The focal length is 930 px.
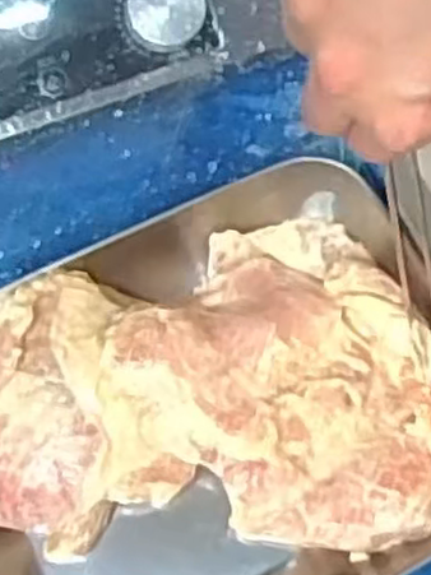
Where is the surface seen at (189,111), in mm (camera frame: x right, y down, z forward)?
(-13, -90, 470)

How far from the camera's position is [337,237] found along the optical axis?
1.612ft

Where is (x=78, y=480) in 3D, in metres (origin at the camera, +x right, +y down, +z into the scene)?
(-0.061, 0.085, 0.426)

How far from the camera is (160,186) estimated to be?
0.478 meters

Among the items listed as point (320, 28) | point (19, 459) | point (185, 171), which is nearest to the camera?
point (320, 28)

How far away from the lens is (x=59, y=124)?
1.512ft

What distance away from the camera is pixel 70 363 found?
435mm

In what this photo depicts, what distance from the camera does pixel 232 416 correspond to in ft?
1.399

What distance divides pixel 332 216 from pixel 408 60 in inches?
10.21

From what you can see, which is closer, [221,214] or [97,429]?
[97,429]

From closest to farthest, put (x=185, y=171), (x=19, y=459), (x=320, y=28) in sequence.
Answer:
(x=320, y=28), (x=19, y=459), (x=185, y=171)

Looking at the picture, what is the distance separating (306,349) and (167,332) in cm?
6.9

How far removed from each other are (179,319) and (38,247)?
88mm

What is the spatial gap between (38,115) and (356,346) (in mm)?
195

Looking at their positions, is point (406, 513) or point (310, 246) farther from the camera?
point (310, 246)

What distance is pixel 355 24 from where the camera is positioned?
24.9 centimetres

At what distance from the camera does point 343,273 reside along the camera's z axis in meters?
0.472

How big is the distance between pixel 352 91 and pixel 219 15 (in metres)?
0.215

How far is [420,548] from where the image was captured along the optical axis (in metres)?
0.432

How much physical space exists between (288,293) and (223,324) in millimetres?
40

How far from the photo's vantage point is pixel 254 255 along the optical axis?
0.480m

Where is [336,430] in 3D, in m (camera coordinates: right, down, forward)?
(0.057, 0.066, 0.444)

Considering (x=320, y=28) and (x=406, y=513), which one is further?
(x=406, y=513)
